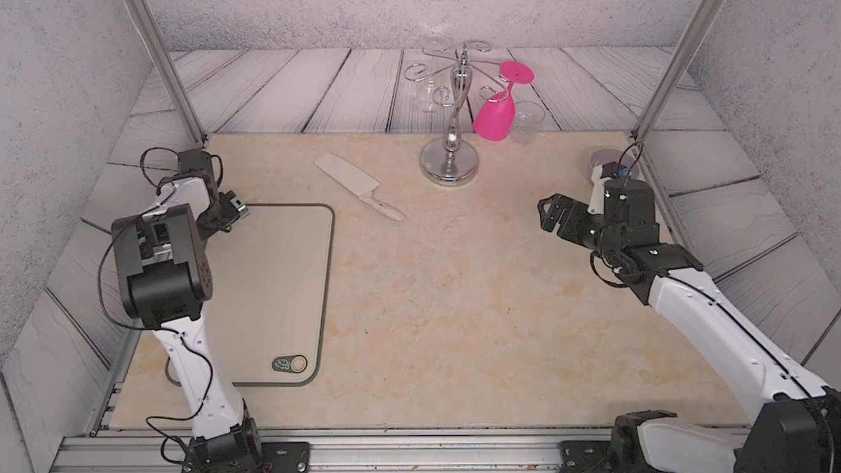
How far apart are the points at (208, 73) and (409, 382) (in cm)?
83.0
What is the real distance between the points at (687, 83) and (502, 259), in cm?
59.9
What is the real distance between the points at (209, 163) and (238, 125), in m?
0.381
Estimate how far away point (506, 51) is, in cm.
108.8
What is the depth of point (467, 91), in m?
0.983
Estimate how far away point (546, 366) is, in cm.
85.7
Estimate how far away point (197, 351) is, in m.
0.595
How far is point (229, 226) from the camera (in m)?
0.957
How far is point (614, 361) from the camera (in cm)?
86.3
